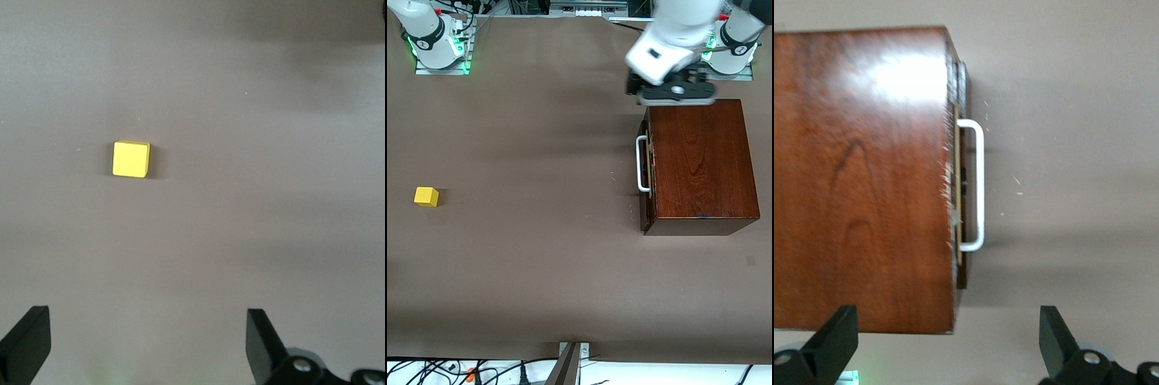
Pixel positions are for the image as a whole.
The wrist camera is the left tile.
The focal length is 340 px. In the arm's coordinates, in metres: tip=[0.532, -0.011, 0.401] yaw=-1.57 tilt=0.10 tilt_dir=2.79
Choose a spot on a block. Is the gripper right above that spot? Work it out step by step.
Block: pixel (130, 159)
Going straight down, the gripper lands at: (172, 180)
Error right in the image ≈ -0.061 m
Error up in the image ≈ 0.041 m
Image right, in the arm's axes = (cos(yaw), sin(yaw)) = (cos(-1.57), sin(-1.57)) = (0.001, -1.000)
Image up, in the arm's axes = (-sin(yaw), cos(yaw)) = (1.000, 0.001)
Move = error right × image right + error up × image up = -0.061 × (0.001, -1.000) + 0.041 × (1.000, 0.001) = (0.041, 0.061) m
New position = tip + move = (0.532, -0.011) + (0.041, 0.061) = (0.573, 0.050) m
Length of the move = √(0.041² + 0.061²) = 0.073 m
Lined up (within 0.02 m)? 0.073 ≥ 0.02, so no
